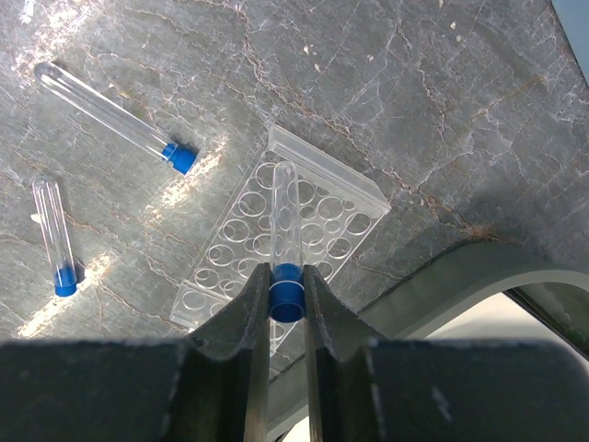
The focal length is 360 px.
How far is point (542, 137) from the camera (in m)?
0.219
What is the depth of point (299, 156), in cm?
20.9
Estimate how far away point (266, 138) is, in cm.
20.9
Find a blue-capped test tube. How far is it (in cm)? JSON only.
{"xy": [46, 189], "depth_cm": 21.4}
